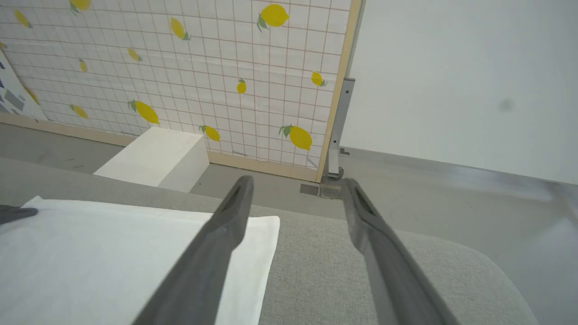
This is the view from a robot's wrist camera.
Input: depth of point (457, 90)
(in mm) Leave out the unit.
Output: 739
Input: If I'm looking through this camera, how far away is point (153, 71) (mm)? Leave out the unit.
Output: 723
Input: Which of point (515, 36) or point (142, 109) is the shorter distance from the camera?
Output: point (515, 36)
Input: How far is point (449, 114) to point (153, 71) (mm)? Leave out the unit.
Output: 1043
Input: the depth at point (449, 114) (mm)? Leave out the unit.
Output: 795
